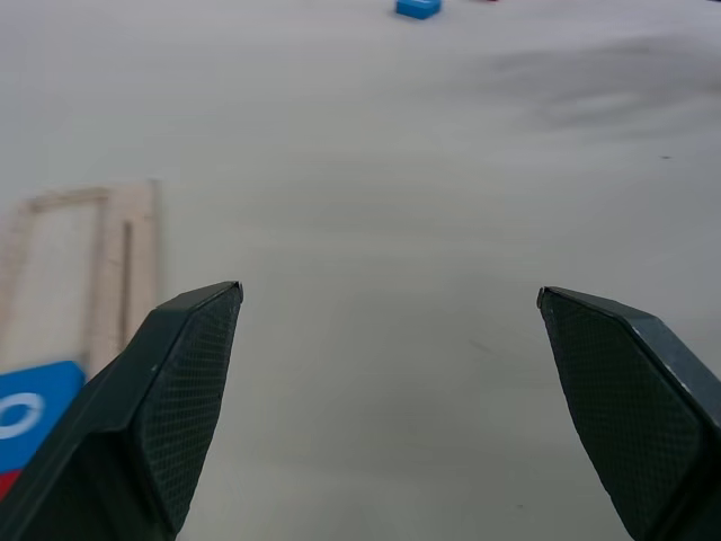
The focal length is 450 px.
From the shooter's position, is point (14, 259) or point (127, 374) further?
point (14, 259)

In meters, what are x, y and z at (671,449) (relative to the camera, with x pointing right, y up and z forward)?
(0.043, -0.024, 0.061)

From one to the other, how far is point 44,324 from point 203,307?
0.375ft

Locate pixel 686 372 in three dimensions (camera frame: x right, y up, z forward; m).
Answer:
(0.046, -0.014, 0.062)

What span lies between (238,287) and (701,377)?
0.282ft

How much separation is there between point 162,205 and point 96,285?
1.94 inches

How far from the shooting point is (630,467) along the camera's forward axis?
6.9 centimetres

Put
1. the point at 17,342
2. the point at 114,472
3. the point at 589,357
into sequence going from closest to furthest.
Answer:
the point at 114,472 < the point at 589,357 < the point at 17,342

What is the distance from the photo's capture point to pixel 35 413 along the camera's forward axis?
12.4 cm

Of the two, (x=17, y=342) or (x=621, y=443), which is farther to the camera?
(x=17, y=342)

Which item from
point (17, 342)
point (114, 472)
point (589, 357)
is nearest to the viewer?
point (114, 472)

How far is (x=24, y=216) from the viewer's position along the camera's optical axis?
7.60 inches

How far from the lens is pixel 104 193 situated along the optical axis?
20.4 cm

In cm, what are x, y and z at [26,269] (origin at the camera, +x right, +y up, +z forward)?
(-13.2, 0.1, 17.3)

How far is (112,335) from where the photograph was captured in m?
0.149

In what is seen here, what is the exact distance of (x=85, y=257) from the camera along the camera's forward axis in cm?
17.8

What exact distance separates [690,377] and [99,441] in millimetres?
79

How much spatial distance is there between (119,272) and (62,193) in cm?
6.7

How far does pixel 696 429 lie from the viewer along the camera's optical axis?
58 mm

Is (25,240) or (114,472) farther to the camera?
(25,240)

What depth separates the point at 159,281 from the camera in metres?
0.168

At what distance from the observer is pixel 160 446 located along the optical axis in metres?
0.061

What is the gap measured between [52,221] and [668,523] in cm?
22.8
